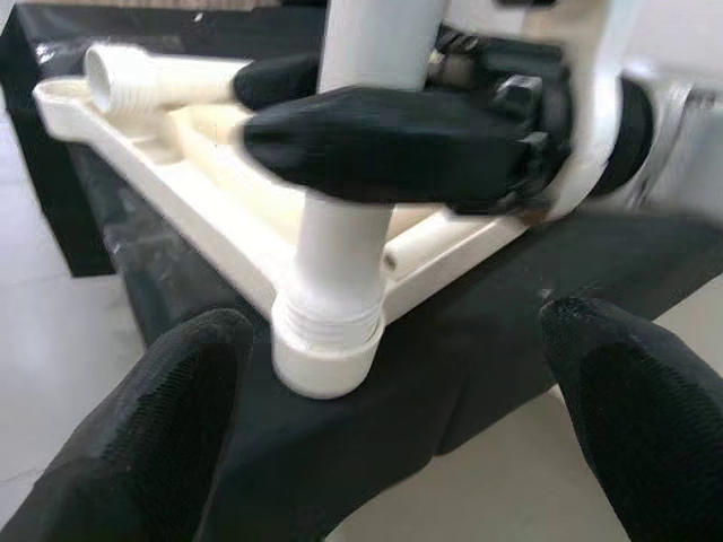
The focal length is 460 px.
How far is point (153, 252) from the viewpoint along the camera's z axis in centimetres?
29.5

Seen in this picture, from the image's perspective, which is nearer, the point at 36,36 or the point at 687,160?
the point at 687,160

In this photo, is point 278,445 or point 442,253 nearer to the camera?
point 278,445

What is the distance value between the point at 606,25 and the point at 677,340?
102 mm

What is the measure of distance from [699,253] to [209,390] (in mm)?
477

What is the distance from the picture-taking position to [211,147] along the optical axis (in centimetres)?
35.0

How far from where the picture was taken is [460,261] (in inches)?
11.90

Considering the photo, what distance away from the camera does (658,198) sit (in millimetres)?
176

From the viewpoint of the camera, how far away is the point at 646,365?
7.1 centimetres

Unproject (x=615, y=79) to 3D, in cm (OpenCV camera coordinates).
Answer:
(7.4, -5.8, 14.0)

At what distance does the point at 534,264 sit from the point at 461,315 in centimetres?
9.2

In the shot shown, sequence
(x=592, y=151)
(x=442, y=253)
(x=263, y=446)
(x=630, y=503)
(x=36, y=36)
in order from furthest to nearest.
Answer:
(x=36, y=36)
(x=442, y=253)
(x=263, y=446)
(x=592, y=151)
(x=630, y=503)

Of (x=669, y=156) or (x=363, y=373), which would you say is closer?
(x=669, y=156)

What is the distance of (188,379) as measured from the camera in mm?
71

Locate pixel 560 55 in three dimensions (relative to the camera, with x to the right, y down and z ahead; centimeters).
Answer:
(5.8, -6.6, 14.1)

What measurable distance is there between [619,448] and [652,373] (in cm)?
1.4

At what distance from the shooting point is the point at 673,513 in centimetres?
6.3

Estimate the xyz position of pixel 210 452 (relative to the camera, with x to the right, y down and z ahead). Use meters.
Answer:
(-0.026, 0.030, 0.075)

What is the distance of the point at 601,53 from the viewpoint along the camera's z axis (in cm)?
13.6

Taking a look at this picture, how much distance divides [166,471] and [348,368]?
0.159 metres

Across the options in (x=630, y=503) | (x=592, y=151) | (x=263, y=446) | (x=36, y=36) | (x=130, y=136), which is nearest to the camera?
(x=630, y=503)

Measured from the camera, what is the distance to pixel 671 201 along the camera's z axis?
175mm

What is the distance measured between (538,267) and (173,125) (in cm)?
31.4
